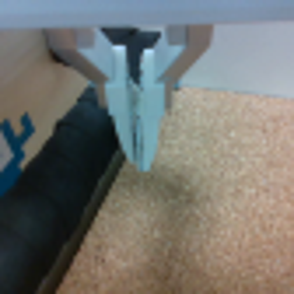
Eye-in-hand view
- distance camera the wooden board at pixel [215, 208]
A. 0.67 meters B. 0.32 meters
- B. 0.32 meters
